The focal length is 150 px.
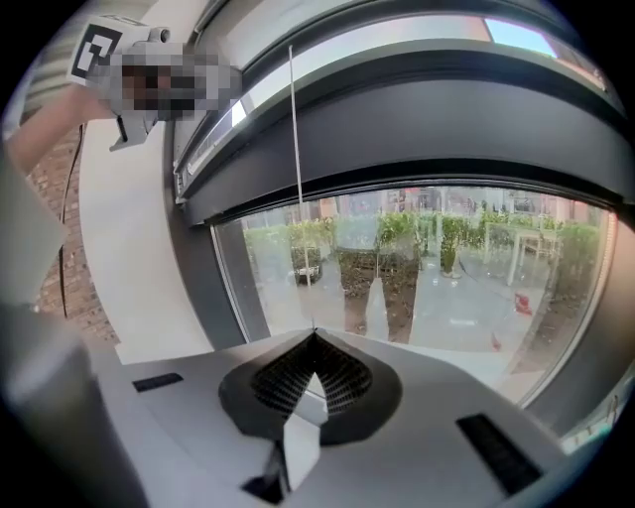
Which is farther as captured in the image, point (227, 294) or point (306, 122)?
point (227, 294)

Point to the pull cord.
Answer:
(296, 148)

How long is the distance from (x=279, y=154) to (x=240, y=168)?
66 mm

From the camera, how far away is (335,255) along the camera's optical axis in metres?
0.259

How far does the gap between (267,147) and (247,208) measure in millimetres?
152

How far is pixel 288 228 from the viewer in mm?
297

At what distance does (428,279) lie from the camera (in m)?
0.193

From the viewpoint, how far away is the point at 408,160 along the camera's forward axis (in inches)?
3.15

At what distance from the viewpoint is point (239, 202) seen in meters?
0.175

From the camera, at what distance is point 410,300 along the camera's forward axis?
0.217 meters

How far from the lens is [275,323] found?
1.440ft

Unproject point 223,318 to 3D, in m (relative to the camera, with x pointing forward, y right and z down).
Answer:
(0.444, -0.321, 0.216)

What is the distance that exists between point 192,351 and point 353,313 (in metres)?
0.561

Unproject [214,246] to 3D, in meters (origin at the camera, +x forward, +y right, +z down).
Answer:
(0.393, -0.303, -0.028)

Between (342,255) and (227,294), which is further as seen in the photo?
(227,294)

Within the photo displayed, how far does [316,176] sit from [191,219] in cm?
34.2

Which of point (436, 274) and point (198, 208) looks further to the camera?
point (198, 208)

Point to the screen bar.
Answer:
[446,129]

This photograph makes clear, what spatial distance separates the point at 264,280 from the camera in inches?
15.38
